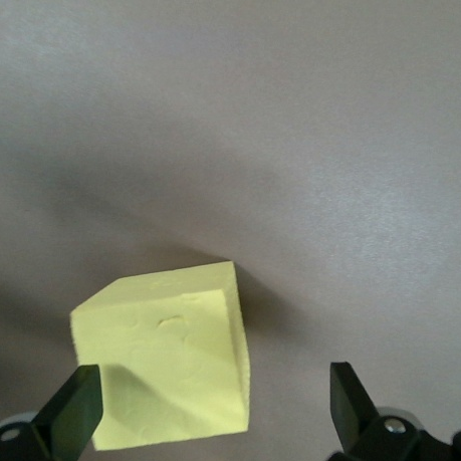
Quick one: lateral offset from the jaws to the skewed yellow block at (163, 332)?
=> 20 millimetres to the left
